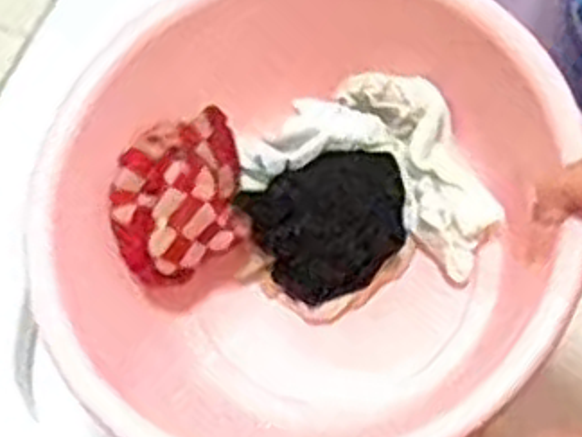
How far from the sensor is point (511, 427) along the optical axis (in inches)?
30.24

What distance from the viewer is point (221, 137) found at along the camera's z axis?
621 millimetres

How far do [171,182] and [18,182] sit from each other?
1.096ft

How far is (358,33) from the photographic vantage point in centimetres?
63.1

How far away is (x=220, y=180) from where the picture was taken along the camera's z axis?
1.998 feet

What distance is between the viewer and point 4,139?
91.2 cm

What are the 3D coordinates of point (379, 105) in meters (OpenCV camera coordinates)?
(0.052, -0.065, 0.630)

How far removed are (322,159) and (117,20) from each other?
40.8 cm

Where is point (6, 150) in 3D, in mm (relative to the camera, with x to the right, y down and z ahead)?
(-234, -55, 908)

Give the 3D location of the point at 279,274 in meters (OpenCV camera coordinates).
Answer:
(-0.007, 0.033, 0.640)

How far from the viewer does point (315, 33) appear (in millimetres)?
643

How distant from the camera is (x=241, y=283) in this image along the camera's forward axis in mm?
666

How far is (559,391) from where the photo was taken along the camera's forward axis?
0.771 meters

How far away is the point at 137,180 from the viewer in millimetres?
613
